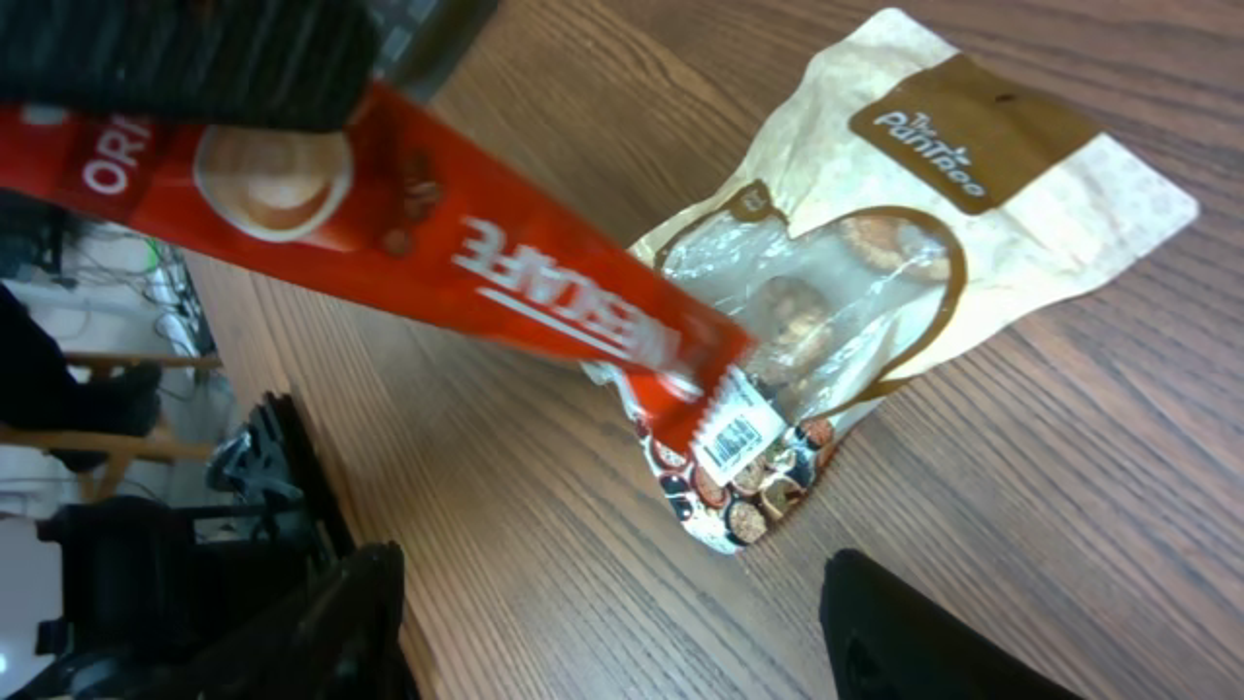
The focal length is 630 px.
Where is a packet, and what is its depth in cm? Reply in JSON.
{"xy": [930, 205], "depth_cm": 24.3}
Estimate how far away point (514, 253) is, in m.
0.096
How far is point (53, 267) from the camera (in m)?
2.935
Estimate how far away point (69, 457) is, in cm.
173.4
